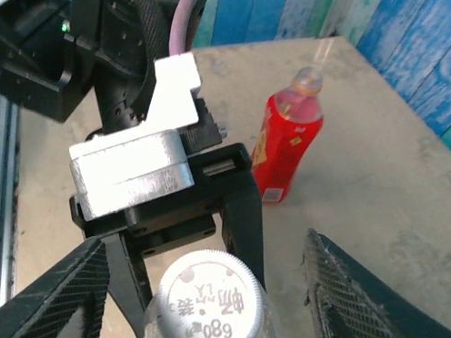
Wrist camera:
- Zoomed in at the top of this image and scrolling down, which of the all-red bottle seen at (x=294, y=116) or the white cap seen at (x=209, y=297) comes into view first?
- The all-red bottle.
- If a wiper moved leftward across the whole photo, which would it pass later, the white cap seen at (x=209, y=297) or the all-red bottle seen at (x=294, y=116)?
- The white cap.
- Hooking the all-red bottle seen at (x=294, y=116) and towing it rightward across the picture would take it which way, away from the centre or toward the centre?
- Away from the centre.
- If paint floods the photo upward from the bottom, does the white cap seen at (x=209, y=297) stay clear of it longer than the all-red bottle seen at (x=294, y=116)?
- No.
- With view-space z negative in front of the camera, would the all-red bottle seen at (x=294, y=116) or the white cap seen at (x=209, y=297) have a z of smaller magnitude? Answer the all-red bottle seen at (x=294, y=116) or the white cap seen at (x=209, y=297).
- The white cap.
